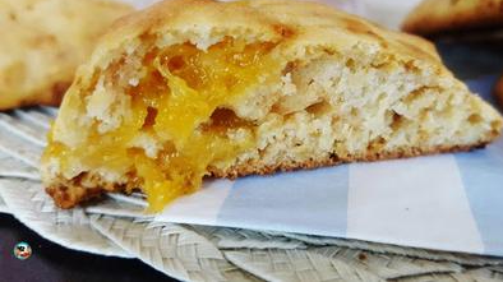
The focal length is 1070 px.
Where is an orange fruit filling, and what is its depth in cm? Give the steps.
Pixel: (179, 118)
Edge pixels: (61, 169), (271, 46)
Size in pixels = √((271 - 61)² + (169 - 46)²) = 243 px
Actual size ≈ 4.5 cm
Depth = focal length · actual size / size in pixels = 1070 · 4.5 / 243 = 19.8 cm
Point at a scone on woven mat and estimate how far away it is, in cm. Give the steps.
Pixel: (249, 100)
Edge pixels: (58, 119), (487, 103)
Size in pixels = √((487 - 58)² + (119 - 103)²) = 429 px
Actual size ≈ 8.0 cm
Depth = focal length · actual size / size in pixels = 1070 · 8.0 / 429 = 20.0 cm
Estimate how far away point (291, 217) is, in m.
0.18
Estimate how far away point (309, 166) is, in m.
0.21
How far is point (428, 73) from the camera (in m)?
0.21
